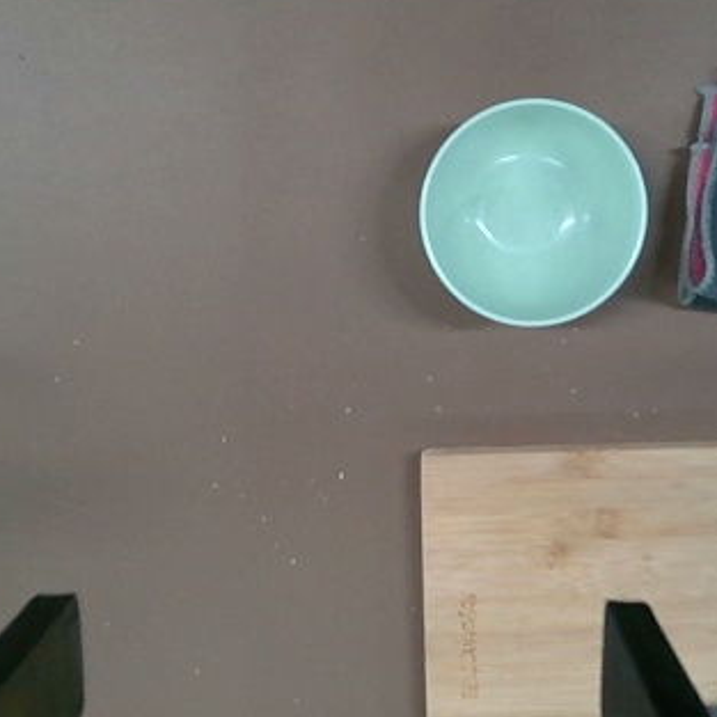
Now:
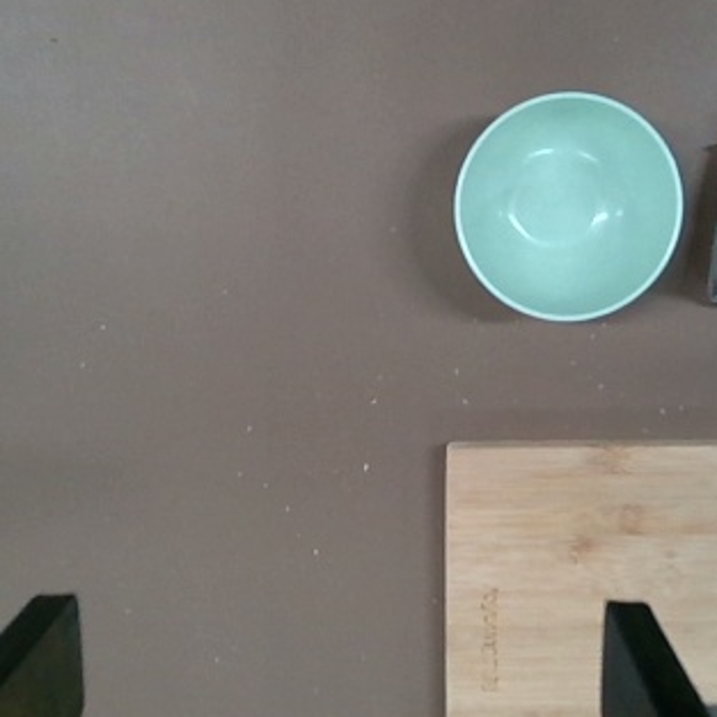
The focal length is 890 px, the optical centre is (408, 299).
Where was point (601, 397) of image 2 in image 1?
[574, 401]
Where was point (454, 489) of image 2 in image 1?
[429, 496]
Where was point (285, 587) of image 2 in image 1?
[263, 598]
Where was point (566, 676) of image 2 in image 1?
[546, 682]
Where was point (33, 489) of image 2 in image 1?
[10, 504]
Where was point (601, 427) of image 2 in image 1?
[575, 431]
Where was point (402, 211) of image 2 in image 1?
[371, 220]
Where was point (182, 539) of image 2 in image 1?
[159, 551]
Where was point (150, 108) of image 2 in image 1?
[118, 123]
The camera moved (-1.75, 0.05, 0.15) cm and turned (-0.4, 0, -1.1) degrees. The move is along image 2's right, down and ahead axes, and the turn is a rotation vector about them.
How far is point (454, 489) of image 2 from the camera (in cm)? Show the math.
Same point in image 1: (429, 496)
Lens distortion: small
Without the rotation = (429, 496) rotated by (0.4, 0, 1.1) degrees = (425, 490)
Disparity in x = 425 - 454 = -29 px
Pixels from centre = 425 - 408 = 17 px
Depth = (focal length · move right - pixels from centre · move ahead) / disparity = (890 · (-1.75) - 17 · 0.15) / (-29) = (-1557.5 - 2.55) / (-29) = -1560.05 / (-29) = 53.8 cm
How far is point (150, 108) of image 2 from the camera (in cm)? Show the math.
Same point in image 1: (118, 123)
Lens distortion: small
Without the rotation = (118, 123) rotated by (0.4, 0, 1.1) degrees = (121, 111)
Disparity in x = 121 - 150 = -29 px
Pixels from centre = 121 - 408 = -287 px
Depth = (focal length · move right - pixels from centre · move ahead) / disparity = (890 · (-1.75) - (-287) · 0.15) / (-29) = (-1557.5 - (-43.05)) / (-29) = -1514.45 / (-29) = 52.2 cm
